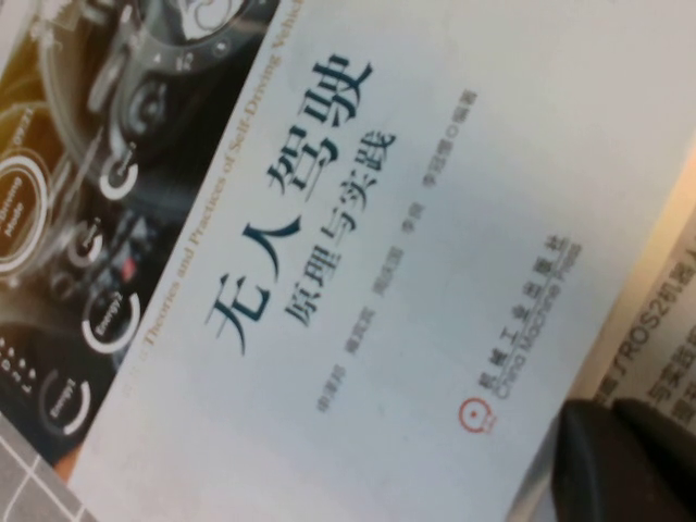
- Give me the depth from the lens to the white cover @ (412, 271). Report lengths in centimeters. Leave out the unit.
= 15.4
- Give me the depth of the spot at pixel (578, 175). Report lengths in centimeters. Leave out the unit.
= 14.0
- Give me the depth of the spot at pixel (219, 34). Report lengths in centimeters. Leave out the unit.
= 19.8
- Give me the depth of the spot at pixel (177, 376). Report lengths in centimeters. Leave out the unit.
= 18.2
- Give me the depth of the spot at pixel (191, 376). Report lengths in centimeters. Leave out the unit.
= 18.0
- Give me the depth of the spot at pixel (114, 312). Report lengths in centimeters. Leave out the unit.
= 20.0
